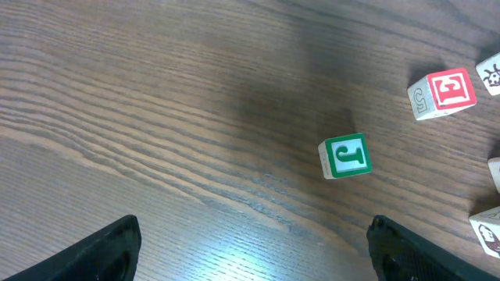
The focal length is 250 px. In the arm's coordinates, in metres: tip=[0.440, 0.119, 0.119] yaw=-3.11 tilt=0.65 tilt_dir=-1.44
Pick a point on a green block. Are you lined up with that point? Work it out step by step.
Green block: pixel (344, 155)
Spot straight below the gripper: (260, 207)
Error right in the image ≈ 0.063 m
Error up in the image ≈ 0.041 m
Image right, in the arm's axes = (cos(yaw), sin(yaw)) = (cos(-3.11), sin(-3.11)) = (-1.000, -0.032)
Image up, in the arm's axes = (-sin(yaw), cos(yaw)) = (0.032, -1.000)
Move = error right * image right + error up * image up = 0.063 * (-1.000, -0.032) + 0.041 * (0.032, -1.000) = (-0.062, -0.043) m
Goal = tip + move = (0.440, 0.119) + (-0.062, -0.043) = (0.378, 0.076) m
Length of the move = sqrt((-0.062)^2 + (-0.043)^2) = 0.075 m
Lined up (within 0.02 m)? 0.075 >= 0.02, so no
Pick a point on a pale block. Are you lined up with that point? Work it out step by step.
Pale block: pixel (441, 94)
Spot straight below the gripper: (260, 207)
Error right in the image ≈ 0.138 m
Error up in the image ≈ 0.087 m
Image right, in the arm's axes = (cos(yaw), sin(yaw)) = (cos(-3.11), sin(-3.11)) = (-1.000, -0.032)
Image up, in the arm's axes = (-sin(yaw), cos(yaw)) = (0.032, -1.000)
Move = error right * image right + error up * image up = 0.138 * (-1.000, -0.032) + 0.087 * (0.032, -1.000) = (-0.135, -0.091) m
Goal = tip + move = (0.440, 0.119) + (-0.135, -0.091) = (0.305, 0.028) m
Length of the move = sqrt((-0.135)^2 + (-0.091)^2) = 0.163 m
Lined up (within 0.02 m)? 0.163 >= 0.02, so no
